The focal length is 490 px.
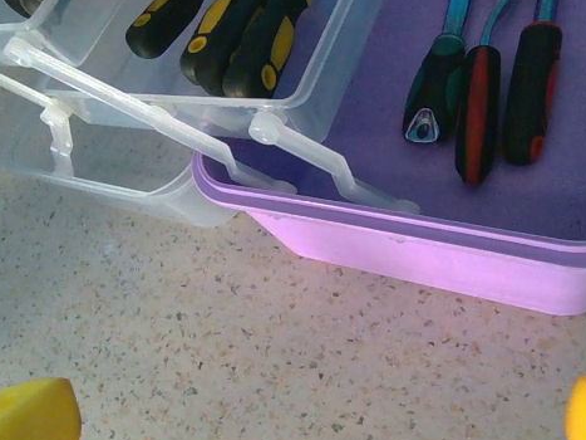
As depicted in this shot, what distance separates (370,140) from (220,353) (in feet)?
0.408

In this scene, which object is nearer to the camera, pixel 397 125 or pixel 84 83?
pixel 84 83

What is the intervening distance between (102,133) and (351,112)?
18.4 centimetres

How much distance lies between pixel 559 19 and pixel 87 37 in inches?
8.23

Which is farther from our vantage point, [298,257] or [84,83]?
[298,257]

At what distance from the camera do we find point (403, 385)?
0.614 ft

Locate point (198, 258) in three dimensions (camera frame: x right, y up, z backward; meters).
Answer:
(-0.048, -0.020, -0.257)

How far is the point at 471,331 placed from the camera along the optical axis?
18.6cm

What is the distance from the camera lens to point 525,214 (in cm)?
19.5

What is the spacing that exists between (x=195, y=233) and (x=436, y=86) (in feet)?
0.469

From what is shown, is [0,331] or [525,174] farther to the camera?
[0,331]

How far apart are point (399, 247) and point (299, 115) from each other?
54 millimetres

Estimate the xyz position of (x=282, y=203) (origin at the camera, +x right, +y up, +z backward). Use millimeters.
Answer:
(-3, 5, -160)

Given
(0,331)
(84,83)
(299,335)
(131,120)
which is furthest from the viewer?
(0,331)

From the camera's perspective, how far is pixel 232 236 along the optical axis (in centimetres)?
25.5

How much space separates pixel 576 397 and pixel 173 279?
0.204m

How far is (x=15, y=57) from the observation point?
164mm

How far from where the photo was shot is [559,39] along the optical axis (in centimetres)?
20.9

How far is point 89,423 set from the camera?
23.8 cm

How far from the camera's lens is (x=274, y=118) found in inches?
5.73

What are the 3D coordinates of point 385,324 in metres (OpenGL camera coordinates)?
(0.038, -0.043, -0.201)

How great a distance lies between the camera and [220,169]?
18.4 cm

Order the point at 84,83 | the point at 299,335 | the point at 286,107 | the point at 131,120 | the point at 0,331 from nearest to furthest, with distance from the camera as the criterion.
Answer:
1. the point at 286,107
2. the point at 84,83
3. the point at 131,120
4. the point at 299,335
5. the point at 0,331
